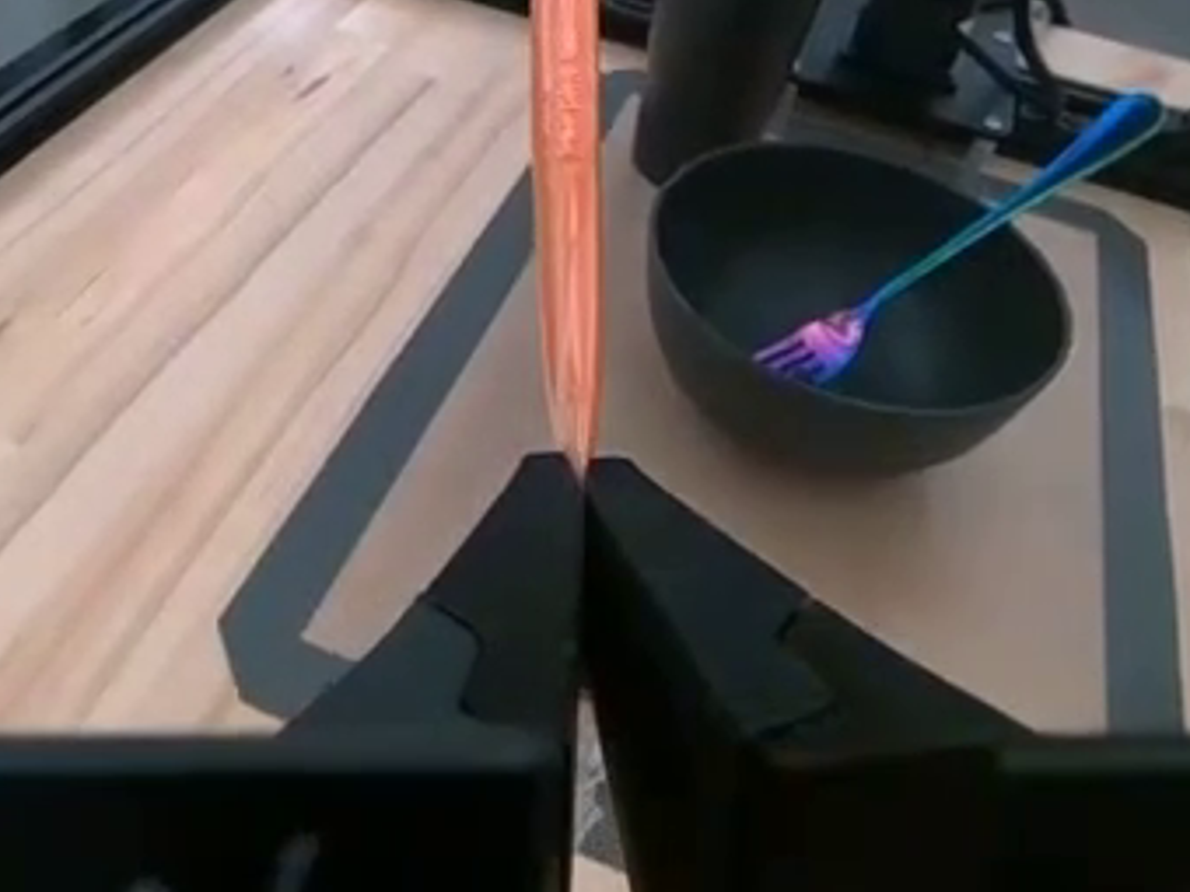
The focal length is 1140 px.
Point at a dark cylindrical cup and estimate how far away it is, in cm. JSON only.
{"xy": [736, 22], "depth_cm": 47.9}
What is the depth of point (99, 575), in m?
0.363
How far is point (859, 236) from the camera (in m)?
0.466
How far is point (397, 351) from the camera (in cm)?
45.2
